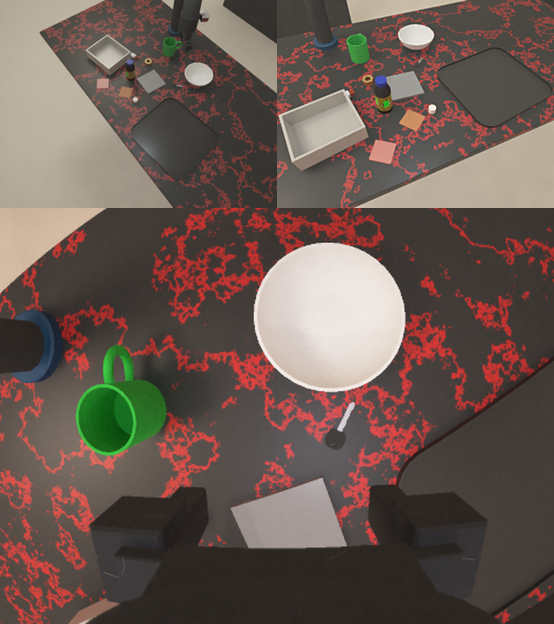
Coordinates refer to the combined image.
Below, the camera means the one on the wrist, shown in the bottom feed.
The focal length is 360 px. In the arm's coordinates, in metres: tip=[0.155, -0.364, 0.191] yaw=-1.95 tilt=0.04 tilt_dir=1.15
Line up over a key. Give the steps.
Key: pixel (337, 433)
Spot straight below the gripper: (296, 415)
Error right in the image ~ 0.043 m
Error up in the image ~ -0.018 m
Image right, in the arm's axes = (cos(yaw), sin(yaw)) = (cos(-1.95), sin(-1.95)) = (-0.370, -0.929)
Image up, in the arm's axes = (-sin(yaw), cos(yaw)) = (0.929, -0.370)
Move = error right * image right + error up * image up = 0.043 * (-0.370, -0.929) + (-0.018) * (0.929, -0.370) = (-0.033, -0.033) m
New position = tip + move = (0.155, -0.364) + (-0.033, -0.033) = (0.122, -0.397) m
Distance to move = sqrt((-0.033)**2 + (-0.033)**2) = 0.047 m
Already lined up (within 0.02 m)? 0.047 >= 0.02, so no
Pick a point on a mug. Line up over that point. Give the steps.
Mug: pixel (114, 414)
Spot straight below the gripper: (296, 415)
Error right in the image ~ -0.202 m
Error up in the image ~ 0.002 m
Image right, in the arm's axes = (cos(yaw), sin(yaw)) = (cos(-1.95), sin(-1.95)) = (-0.370, -0.929)
Image up, in the arm's axes = (-sin(yaw), cos(yaw)) = (0.929, -0.370)
Move = error right * image right + error up * image up = -0.202 * (-0.370, -0.929) + 0.002 * (0.929, -0.370) = (0.077, 0.187) m
New position = tip + move = (0.155, -0.364) + (0.077, 0.187) = (0.232, -0.177) m
Distance to move = sqrt(0.077**2 + 0.187**2) = 0.202 m
Already lined up (within 0.02 m)? 0.202 >= 0.02, so no
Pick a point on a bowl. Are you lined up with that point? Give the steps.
Bowl: pixel (329, 317)
Spot straight below the gripper: (296, 415)
Error right in the image ~ 0.035 m
Error up in the image ~ 0.098 m
Image right, in the arm's axes = (cos(yaw), sin(yaw)) = (cos(-1.95), sin(-1.95)) = (-0.370, -0.929)
Image up, in the arm's axes = (-sin(yaw), cos(yaw)) = (0.929, -0.370)
Move = error right * image right + error up * image up = 0.035 * (-0.370, -0.929) + 0.098 * (0.929, -0.370) = (0.078, -0.069) m
New position = tip + move = (0.155, -0.364) + (0.078, -0.069) = (0.233, -0.433) m
Distance to move = sqrt(0.078**2 + (-0.069)**2) = 0.104 m
Lined up (within 0.02 m)? 0.104 >= 0.02, so no
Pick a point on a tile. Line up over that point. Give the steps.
Tile: pixel (291, 519)
Spot straight below the gripper: (296, 415)
Error right in the image ~ -0.006 m
Error up in the image ~ -0.112 m
Image right, in the arm's axes = (cos(yaw), sin(yaw)) = (cos(-1.95), sin(-1.95)) = (-0.370, -0.929)
Image up, in the arm's axes = (-sin(yaw), cos(yaw)) = (0.929, -0.370)
Move = error right * image right + error up * image up = -0.006 * (-0.370, -0.929) + (-0.112) * (0.929, -0.370) = (-0.102, 0.047) m
New position = tip + move = (0.155, -0.364) + (-0.102, 0.047) = (0.053, -0.317) m
Distance to move = sqrt((-0.102)**2 + 0.047**2) = 0.112 m
Already lined up (within 0.02 m)? 0.112 >= 0.02, so no
